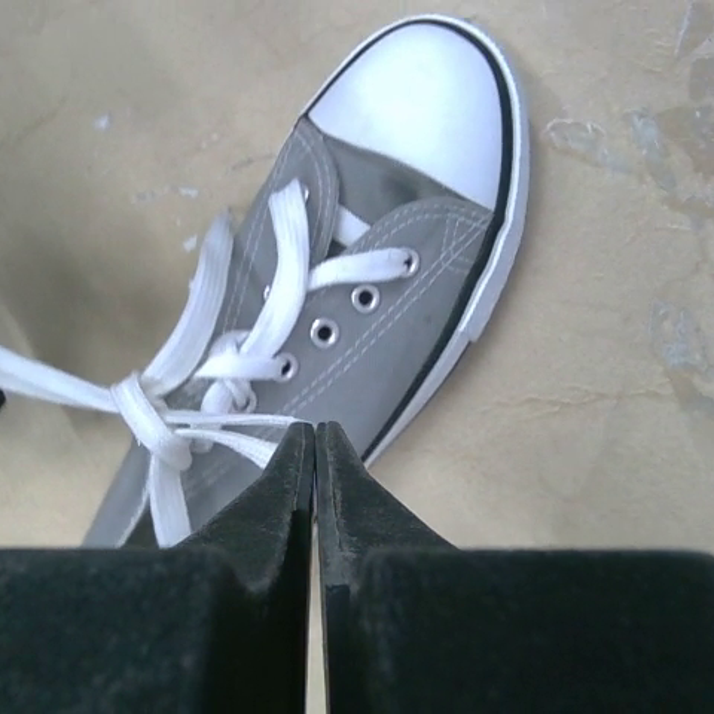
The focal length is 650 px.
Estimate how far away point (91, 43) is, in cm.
28.2
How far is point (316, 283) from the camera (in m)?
0.190
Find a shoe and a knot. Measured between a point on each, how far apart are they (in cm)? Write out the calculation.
Shoe: at (342, 301), depth ≈ 19.6 cm
Knot: at (162, 442), depth ≈ 17.7 cm
Difference across the image ≈ 6.4 cm
Depth difference = 19.6 - 17.7 = 1.9 cm
Total distance = √(difference across the image² + depth difference²) = √(6.4² + 1.9²) = 6.7 cm
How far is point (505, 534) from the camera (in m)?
0.224
